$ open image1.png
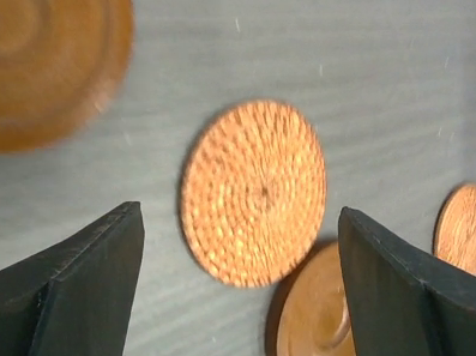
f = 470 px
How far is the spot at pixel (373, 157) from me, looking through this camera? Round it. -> 13 inches
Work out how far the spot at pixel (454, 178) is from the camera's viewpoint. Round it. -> 16 inches
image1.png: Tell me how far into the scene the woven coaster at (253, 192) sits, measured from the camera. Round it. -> 10 inches
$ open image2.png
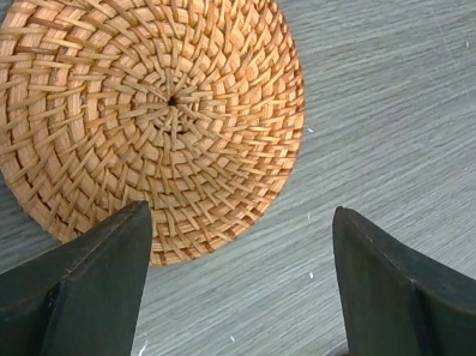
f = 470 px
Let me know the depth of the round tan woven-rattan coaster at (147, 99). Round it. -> 6 inches
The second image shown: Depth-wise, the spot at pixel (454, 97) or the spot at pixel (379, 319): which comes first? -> the spot at pixel (379, 319)
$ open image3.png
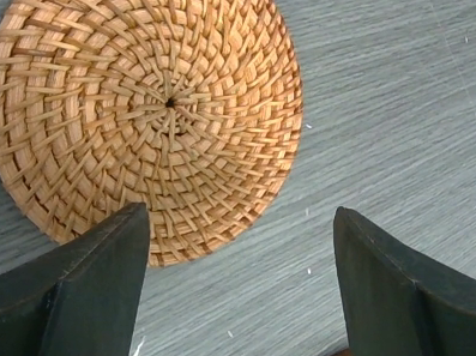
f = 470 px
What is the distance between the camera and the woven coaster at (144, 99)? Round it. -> 6 inches
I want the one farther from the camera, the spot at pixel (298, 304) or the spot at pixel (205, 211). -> the spot at pixel (298, 304)
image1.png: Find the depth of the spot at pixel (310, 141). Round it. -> 11 inches
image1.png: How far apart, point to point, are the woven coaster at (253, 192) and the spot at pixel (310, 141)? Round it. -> 2 inches
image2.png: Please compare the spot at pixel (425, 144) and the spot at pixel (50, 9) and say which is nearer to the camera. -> the spot at pixel (50, 9)
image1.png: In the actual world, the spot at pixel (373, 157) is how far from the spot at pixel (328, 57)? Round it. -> 3 inches
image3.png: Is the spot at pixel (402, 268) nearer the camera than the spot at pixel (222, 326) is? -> yes
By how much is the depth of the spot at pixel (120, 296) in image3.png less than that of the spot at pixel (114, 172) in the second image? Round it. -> 1 inch
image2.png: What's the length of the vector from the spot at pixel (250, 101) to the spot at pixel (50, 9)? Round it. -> 3 inches
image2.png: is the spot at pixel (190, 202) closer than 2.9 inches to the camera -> no
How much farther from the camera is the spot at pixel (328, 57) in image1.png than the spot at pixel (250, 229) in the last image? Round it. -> 5 inches
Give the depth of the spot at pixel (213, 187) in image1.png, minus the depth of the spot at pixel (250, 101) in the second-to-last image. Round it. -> 3 inches
